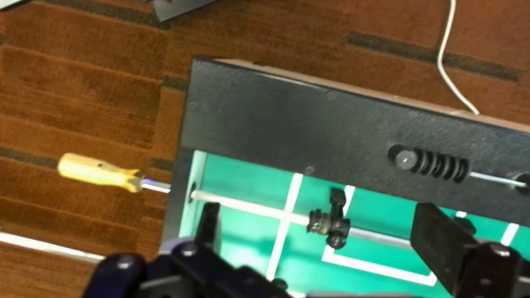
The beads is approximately 2.9 cm in width.
